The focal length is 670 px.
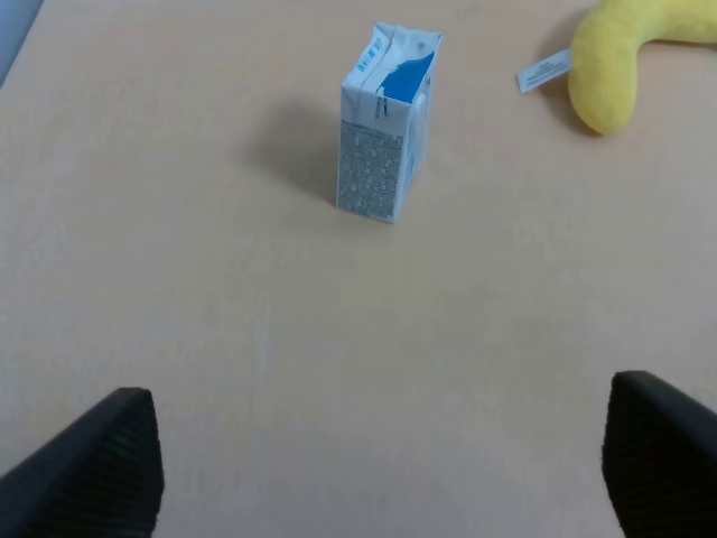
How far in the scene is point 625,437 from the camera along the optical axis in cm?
10.9

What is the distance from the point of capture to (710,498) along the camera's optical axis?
88 millimetres

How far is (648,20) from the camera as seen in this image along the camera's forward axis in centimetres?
36.2

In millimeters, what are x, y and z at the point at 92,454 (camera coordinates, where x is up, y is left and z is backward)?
(-25, 37, -96)

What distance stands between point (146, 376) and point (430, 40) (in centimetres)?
18.7

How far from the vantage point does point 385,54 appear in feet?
0.918

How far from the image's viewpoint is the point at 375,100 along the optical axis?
26.7cm

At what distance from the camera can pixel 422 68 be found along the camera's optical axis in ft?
0.900

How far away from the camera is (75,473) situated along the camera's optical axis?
91 millimetres

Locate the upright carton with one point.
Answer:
[387,128]

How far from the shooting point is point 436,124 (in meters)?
0.372

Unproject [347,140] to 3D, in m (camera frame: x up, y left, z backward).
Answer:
(0.057, 0.004, -0.292)

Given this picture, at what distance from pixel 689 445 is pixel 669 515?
0.012m
